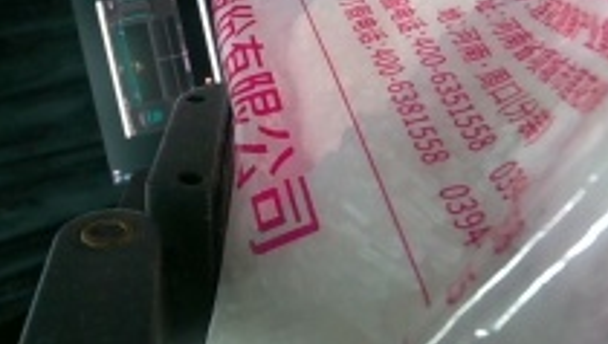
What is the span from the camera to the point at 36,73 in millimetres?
1878

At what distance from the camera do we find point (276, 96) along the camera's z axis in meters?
0.135

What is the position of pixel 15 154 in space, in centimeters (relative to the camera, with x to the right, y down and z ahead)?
(-90.6, -5.5, 194.0)

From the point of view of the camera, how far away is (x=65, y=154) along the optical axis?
6.371 ft

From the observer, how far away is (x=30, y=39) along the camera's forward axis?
185.1 centimetres

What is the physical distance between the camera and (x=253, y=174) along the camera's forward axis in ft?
0.368

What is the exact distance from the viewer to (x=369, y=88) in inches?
5.32

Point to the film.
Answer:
(537,151)

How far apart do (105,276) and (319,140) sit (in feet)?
0.195

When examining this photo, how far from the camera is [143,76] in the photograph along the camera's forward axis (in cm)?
159.3

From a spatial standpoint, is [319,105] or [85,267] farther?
[319,105]

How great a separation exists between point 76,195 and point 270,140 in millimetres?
1988

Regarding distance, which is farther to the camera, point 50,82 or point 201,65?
point 50,82

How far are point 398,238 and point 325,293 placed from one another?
0.61 inches

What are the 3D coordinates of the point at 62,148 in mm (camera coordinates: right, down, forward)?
(-757, -73, 1938)

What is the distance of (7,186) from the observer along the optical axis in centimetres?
196.5

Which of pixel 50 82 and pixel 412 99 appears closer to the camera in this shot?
pixel 412 99
